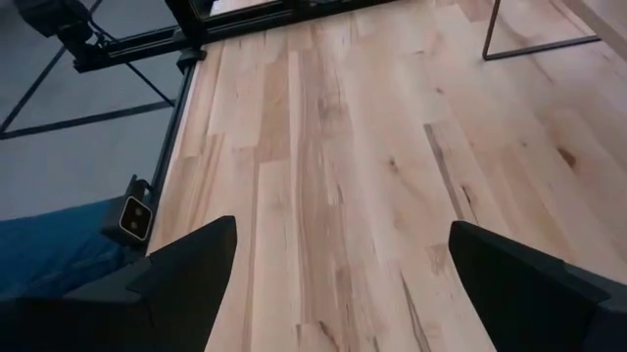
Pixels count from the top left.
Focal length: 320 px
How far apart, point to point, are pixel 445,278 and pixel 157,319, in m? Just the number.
0.294
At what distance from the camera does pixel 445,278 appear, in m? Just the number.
0.302
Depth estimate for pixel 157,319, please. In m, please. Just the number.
0.062
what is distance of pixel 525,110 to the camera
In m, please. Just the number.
0.395
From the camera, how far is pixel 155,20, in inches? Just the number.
99.9
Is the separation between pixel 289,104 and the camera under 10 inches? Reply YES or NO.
NO
